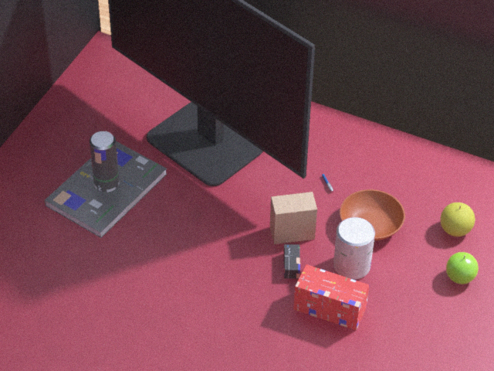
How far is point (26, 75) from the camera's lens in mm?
2836

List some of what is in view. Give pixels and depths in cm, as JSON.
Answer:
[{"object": "can", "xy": [104, 161], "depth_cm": 265.2}]

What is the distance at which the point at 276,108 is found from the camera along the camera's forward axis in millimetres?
2569

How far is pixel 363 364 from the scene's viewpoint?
8.077 ft

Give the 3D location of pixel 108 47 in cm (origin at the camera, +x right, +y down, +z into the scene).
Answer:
(-32.3, -32.1, 305.7)

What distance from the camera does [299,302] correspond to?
2523 millimetres

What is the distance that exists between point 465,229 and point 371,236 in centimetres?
22.8

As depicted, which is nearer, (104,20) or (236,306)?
(236,306)

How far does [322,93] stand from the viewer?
318.5 cm

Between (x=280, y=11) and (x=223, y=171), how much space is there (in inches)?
19.10

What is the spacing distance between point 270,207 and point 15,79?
2.043ft

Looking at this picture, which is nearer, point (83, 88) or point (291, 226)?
point (291, 226)

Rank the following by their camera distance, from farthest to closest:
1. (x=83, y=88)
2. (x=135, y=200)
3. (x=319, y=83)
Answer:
(x=319, y=83) > (x=83, y=88) > (x=135, y=200)

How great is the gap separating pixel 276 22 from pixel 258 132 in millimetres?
309

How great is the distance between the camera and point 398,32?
9.667ft

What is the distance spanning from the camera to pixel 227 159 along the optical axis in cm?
280.4

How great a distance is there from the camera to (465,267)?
2555mm

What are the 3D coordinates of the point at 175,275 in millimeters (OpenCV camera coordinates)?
(-142, 178, 2600)
